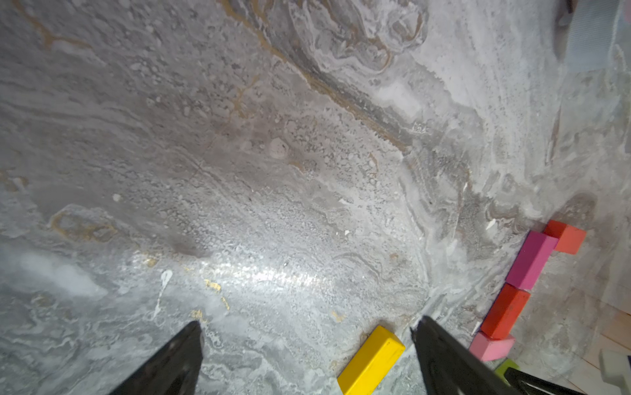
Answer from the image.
For my lab report, what is the width of the pink block at (537, 247) in cm? A rough figure will do. Number only.
3
Estimate the camera's range to the yellow block at (382, 349). Report lengths in cm. A rough figure will do. Number only.
18
Before I go further, how long is the pink block at (537, 247) in cm? A rough figure will do. Number only.
6
